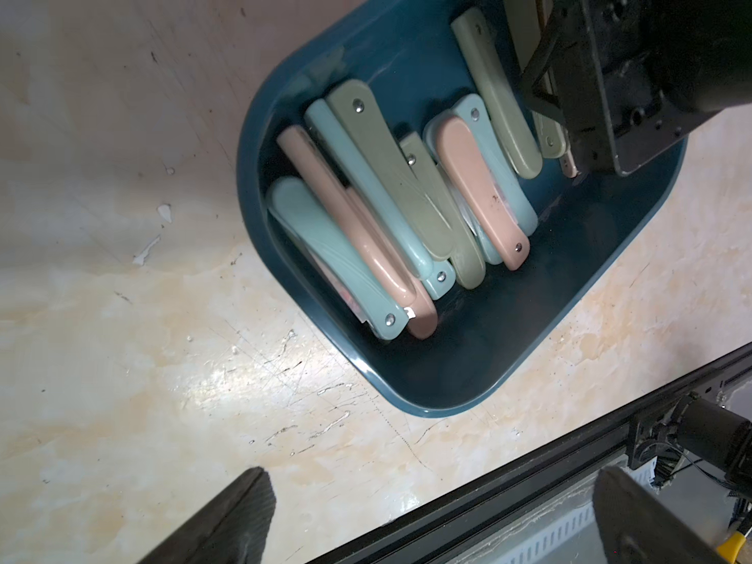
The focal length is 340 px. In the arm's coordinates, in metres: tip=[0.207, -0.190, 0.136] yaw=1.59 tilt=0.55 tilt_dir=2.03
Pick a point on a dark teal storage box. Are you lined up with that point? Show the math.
Dark teal storage box: at (477, 335)
Going straight down, the gripper lands at: (325, 343)
Gap right in the picture ≈ 0.083 m
Gap up in the picture ≈ 0.000 m
Picture right, in the arm's axes = (cos(yaw), sin(yaw)) = (cos(1.59), sin(1.59)) = (-0.019, 1.000)
Picture up, in the arm's axes = (-sin(yaw), cos(yaw)) = (-1.000, -0.019)
Move = gap right * picture right + gap up * picture up = 0.083 * (-0.019, 1.000) + 0.000 * (-1.000, -0.019) = (-0.002, 0.083) m
Goal = tip + move = (0.207, -0.190) + (-0.002, 0.083) = (0.205, -0.107) m
Length of the move = sqrt((-0.002)^2 + 0.083^2) = 0.083 m
Lined up (within 0.02 m)? 0.083 >= 0.02, so no
